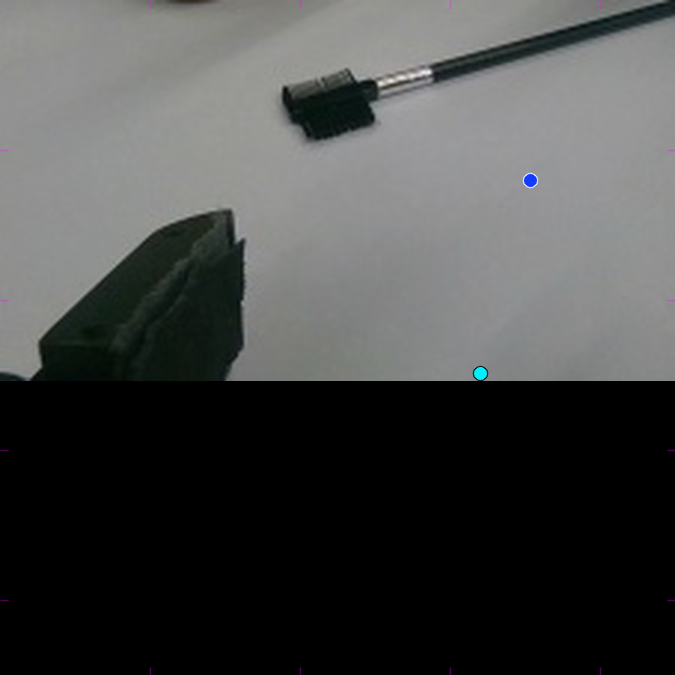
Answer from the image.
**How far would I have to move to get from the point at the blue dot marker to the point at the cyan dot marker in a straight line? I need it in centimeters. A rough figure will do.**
7 cm

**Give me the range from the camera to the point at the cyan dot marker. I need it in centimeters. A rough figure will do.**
16 cm

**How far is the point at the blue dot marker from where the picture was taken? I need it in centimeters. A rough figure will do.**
20 cm

